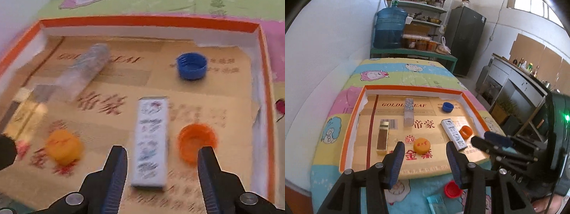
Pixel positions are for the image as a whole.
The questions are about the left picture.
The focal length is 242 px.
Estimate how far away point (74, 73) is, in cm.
22.5
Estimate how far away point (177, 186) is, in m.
0.164
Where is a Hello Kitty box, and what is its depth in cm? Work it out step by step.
Position in the image: (151, 141)
Opposite edges: (133, 141), (167, 143)
Apparent size = sqrt((167 - 133)^2 + (143 - 141)^2) = 34 px
True size ≈ 2.6 cm
Depth = focal length * true size / apparent size = 242 * 2.6 / 34 = 18.5 cm
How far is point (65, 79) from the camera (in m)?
0.219
